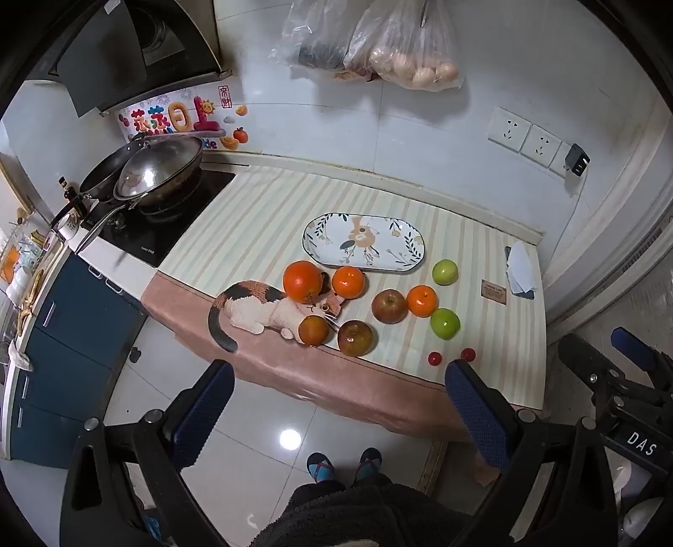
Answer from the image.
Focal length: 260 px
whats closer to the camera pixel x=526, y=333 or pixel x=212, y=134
pixel x=526, y=333

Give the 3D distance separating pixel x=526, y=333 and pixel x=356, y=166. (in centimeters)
62.6

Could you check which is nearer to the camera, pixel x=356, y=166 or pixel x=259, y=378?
pixel x=259, y=378

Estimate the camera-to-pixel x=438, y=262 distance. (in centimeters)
57.3

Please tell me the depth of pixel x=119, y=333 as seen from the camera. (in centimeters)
106.1

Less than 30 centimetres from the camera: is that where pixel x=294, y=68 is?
Nope.

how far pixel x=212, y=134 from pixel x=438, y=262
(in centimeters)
83.0

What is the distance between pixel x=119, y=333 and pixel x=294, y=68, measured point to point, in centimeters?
153.1

